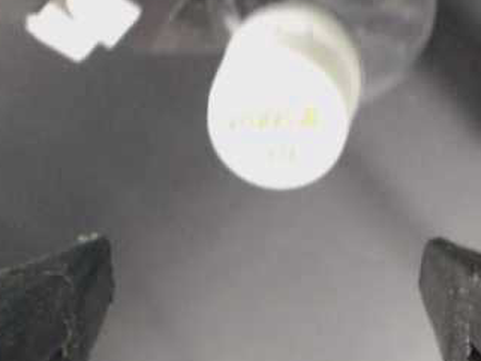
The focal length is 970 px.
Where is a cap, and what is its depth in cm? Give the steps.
Position in the image: (286, 87)
Opposite edges: (255, 185), (315, 6)
Size in pixels = √((315 − 255)² + (185 − 6)²) = 189 px
Actual size ≈ 4.1 cm
Distance = focal length × actual size / size in pixels = 970 × 4.1 / 189 = 21.0 cm
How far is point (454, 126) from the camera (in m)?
0.400
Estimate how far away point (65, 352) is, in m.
0.144
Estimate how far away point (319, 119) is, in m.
0.200
